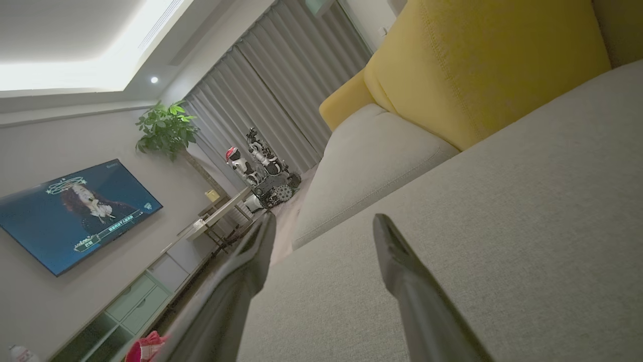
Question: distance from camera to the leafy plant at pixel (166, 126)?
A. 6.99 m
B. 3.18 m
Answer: B. 3.18 m

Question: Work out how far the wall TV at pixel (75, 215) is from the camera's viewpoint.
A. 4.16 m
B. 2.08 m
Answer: B. 2.08 m

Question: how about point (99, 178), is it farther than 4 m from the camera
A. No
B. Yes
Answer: A. No

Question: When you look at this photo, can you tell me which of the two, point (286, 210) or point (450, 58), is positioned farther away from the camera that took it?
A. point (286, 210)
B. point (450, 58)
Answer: A. point (286, 210)

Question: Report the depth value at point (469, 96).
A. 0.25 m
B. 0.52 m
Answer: B. 0.52 m

